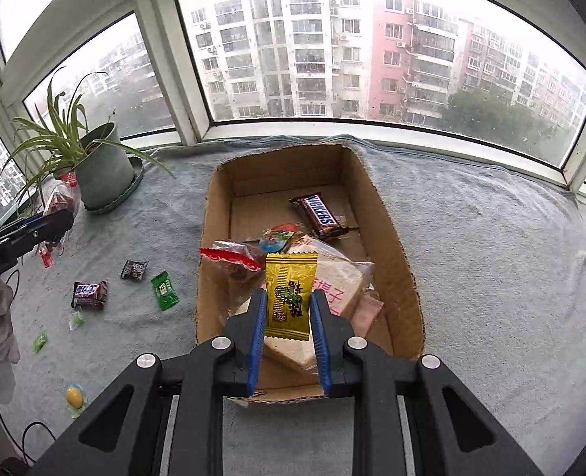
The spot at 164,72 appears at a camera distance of 286 mm.
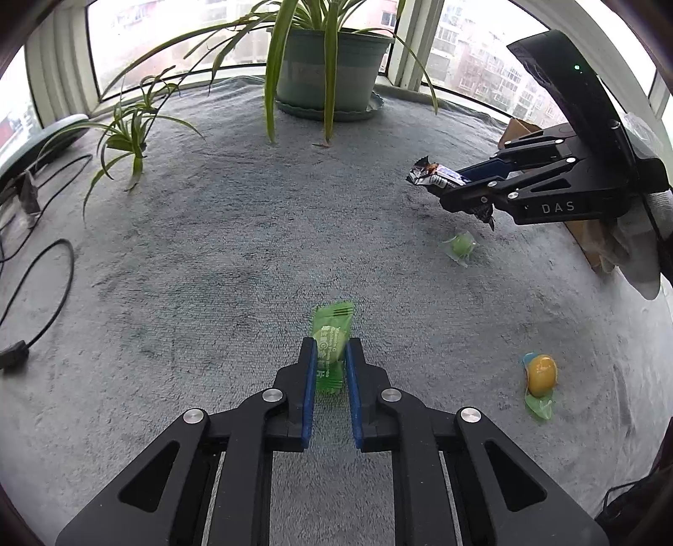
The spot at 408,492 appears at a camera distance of 42 mm.
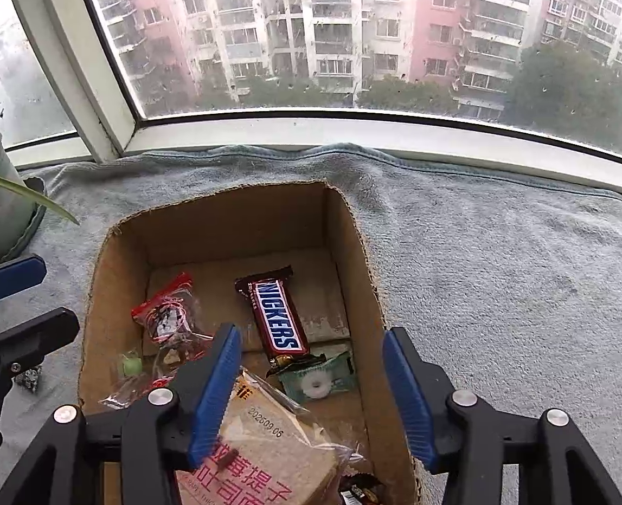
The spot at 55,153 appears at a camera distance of 367 mm.
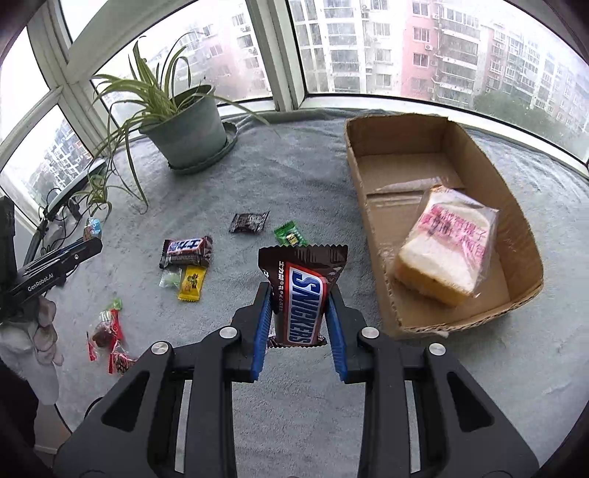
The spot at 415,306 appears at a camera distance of 181 mm.
